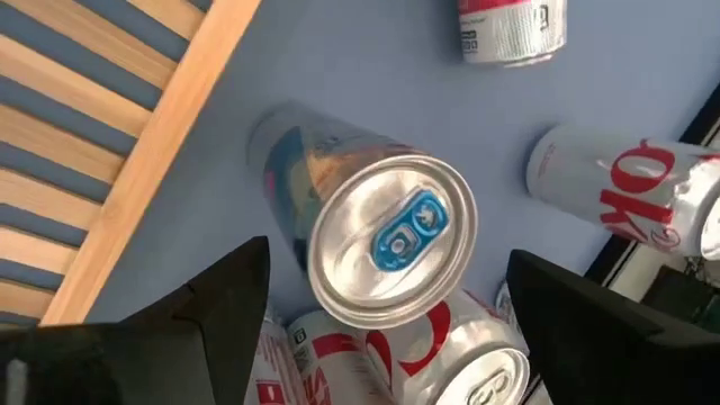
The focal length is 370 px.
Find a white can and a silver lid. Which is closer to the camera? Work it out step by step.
White can: at (636, 185), depth ≈ 21.5 cm
Silver lid: at (376, 298), depth ≈ 10.6 cm
Compare the depths: 10.6 < 21.5
Answer: silver lid
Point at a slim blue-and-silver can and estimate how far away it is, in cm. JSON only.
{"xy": [371, 200], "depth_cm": 9.6}
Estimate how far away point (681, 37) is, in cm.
31.3
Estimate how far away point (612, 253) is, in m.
0.369
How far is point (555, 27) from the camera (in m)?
0.194
